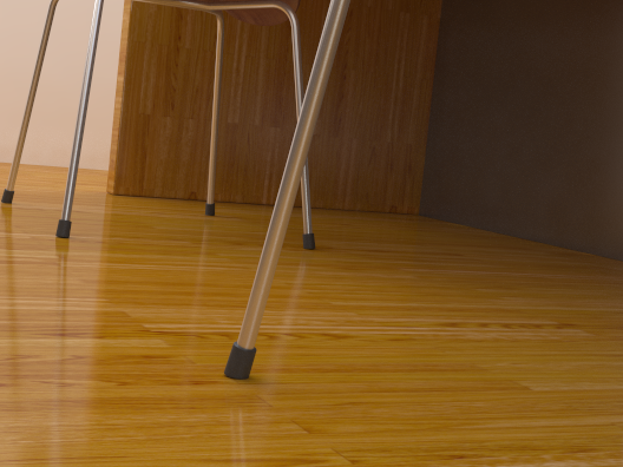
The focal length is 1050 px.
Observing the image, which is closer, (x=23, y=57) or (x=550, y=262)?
(x=550, y=262)

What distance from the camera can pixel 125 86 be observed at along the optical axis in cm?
207

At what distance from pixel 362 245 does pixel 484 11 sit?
0.82m

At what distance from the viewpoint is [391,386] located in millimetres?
743

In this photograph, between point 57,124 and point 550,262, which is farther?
point 57,124

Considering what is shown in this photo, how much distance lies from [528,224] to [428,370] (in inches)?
51.6

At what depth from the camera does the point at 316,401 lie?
0.68m

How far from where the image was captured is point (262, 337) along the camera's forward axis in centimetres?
86

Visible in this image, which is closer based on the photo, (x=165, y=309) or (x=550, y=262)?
(x=165, y=309)

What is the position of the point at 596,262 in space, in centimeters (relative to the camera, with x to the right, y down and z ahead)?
(48, 5, 177)

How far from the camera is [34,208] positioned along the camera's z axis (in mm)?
1686

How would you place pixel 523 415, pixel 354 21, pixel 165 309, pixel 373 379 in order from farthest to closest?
pixel 354 21 > pixel 165 309 > pixel 373 379 > pixel 523 415

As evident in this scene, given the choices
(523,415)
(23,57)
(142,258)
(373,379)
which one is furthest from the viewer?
(23,57)

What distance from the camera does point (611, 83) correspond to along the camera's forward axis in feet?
6.14

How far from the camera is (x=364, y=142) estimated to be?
2330 millimetres

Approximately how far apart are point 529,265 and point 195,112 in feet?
2.76

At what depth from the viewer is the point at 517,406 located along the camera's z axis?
726 mm

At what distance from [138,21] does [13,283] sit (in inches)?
46.5

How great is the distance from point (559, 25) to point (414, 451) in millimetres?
1558

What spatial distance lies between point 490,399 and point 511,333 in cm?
28

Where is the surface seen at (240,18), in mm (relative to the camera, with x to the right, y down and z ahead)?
(-120, -363, 1748)

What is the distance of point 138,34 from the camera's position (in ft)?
6.79

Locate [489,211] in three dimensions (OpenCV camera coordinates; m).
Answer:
(0.37, -0.05, 2.18)
